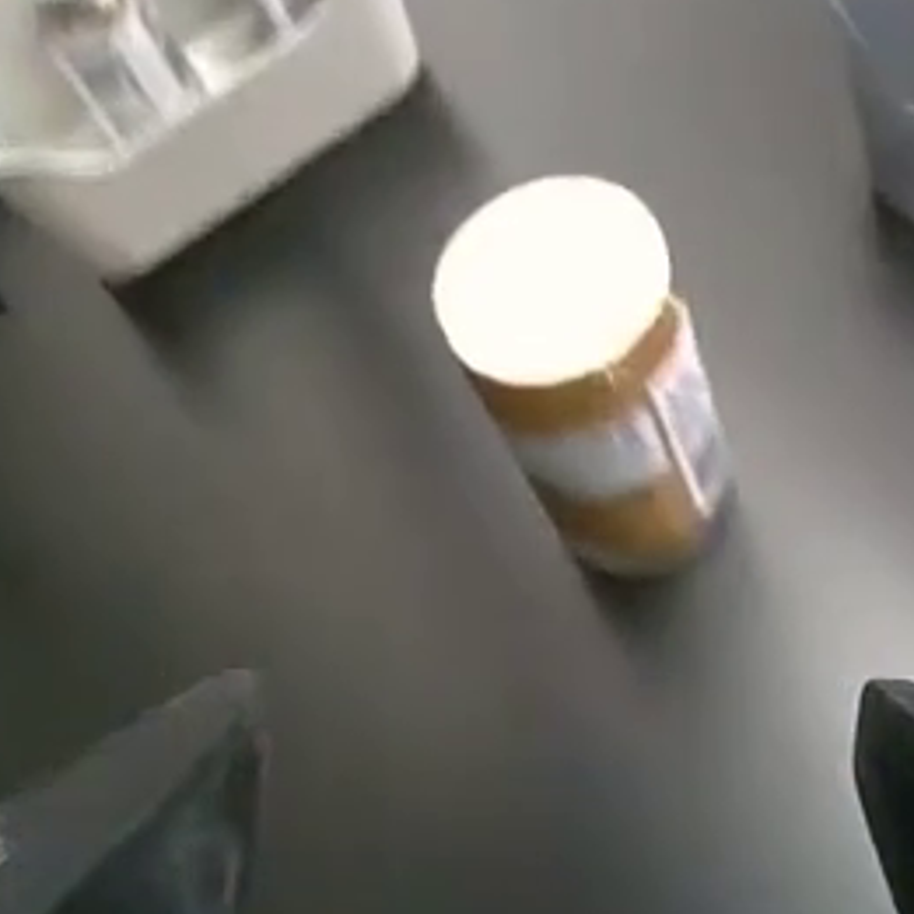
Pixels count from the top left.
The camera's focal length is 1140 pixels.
### Report the depth value at the white-capped spice jar at pixel column 565, row 323. In cm, please. Format: JSON
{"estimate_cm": 26.5}

### In the real world, how wide is the white-capped spice jar at pixel column 565, row 323 in cm? Format: JSON
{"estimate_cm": 5.3}

